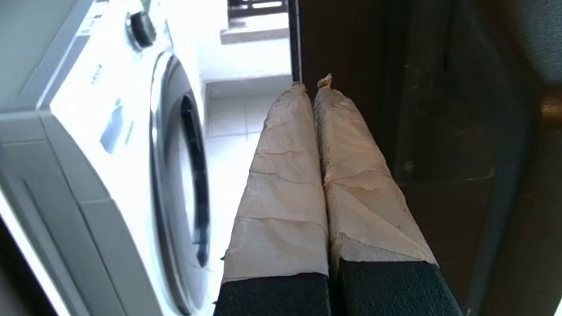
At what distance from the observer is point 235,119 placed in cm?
191.9

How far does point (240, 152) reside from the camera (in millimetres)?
1764

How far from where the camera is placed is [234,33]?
1.881m

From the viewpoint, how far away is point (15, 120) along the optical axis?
1.679 feet
